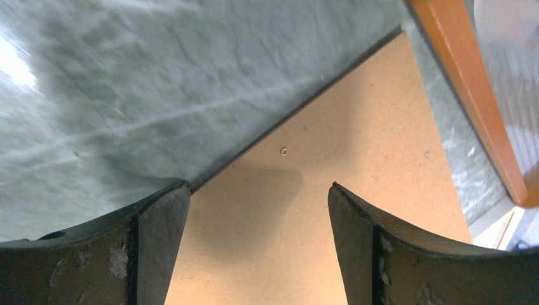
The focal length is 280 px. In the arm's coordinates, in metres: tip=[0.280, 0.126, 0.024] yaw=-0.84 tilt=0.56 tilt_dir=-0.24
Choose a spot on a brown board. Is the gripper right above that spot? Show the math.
Brown board: at (360, 139)
Going straight down, the gripper lands at: (248, 174)
Error right in the image ≈ 0.075 m
Error up in the image ≈ 0.009 m
Image right, in the arm's axes = (cos(yaw), sin(yaw)) = (cos(-0.84), sin(-0.84)) = (0.667, -0.745)
Image up, in the arm's axes = (-sin(yaw), cos(yaw)) = (0.745, 0.667)
Move = error right * image right + error up * image up = 0.075 * (0.667, -0.745) + 0.009 * (0.745, 0.667) = (0.057, -0.050) m
Target = tip + move = (0.280, 0.126) + (0.057, -0.050) = (0.337, 0.076) m
Length of the move = sqrt(0.057^2 + (-0.050)^2) = 0.076 m
Lined up (within 0.02 m)? 0.076 >= 0.02, so no
